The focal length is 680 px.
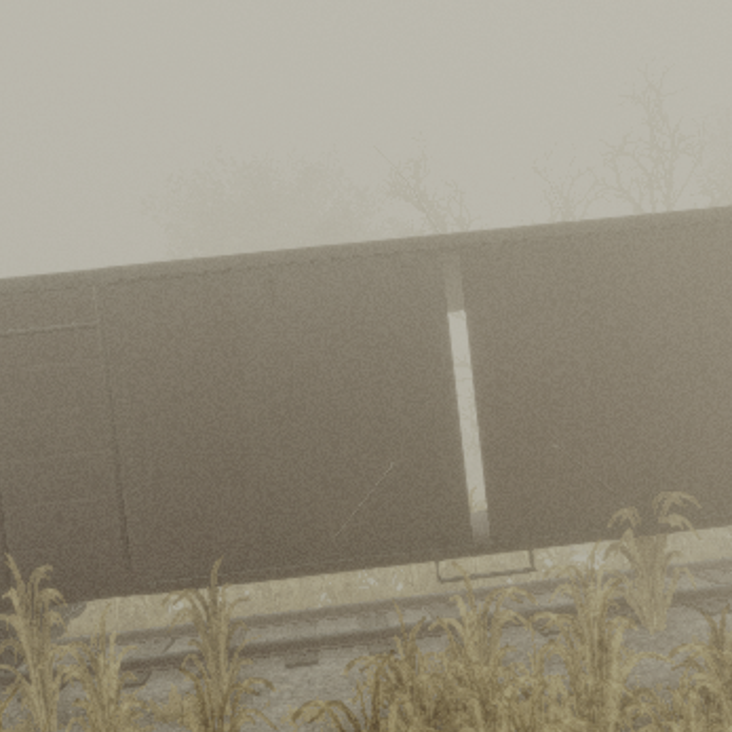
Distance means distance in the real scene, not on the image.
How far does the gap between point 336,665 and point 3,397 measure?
4853 millimetres

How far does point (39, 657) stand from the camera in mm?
6580

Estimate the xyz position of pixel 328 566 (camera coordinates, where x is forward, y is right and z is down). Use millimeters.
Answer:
(7288, -435, 2267)

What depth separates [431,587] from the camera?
433 inches

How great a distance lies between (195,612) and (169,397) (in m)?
2.40

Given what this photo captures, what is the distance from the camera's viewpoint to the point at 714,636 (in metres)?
6.02

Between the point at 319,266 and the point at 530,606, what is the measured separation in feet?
17.7

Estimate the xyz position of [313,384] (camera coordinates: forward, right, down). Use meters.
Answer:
(7.68, -0.62, 0.26)

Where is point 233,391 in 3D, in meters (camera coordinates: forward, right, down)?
(7.61, -1.52, 0.33)

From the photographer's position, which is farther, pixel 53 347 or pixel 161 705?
pixel 53 347

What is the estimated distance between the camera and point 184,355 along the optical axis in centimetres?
762

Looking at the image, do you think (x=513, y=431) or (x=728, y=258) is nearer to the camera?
(x=513, y=431)

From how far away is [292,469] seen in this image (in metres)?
7.52

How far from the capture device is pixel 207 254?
1214 inches

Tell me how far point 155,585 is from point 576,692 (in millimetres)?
4441

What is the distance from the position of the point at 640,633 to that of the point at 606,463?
2037 millimetres

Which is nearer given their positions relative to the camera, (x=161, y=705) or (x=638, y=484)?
(x=161, y=705)

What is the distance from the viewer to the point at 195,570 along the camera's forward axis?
23.9 feet

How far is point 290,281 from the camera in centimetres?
783

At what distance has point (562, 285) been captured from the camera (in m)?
8.13

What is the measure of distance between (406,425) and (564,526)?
2.17m

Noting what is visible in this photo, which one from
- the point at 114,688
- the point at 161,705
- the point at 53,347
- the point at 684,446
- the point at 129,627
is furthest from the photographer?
the point at 129,627

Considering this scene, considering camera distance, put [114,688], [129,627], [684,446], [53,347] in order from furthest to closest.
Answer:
[129,627] → [684,446] → [53,347] → [114,688]
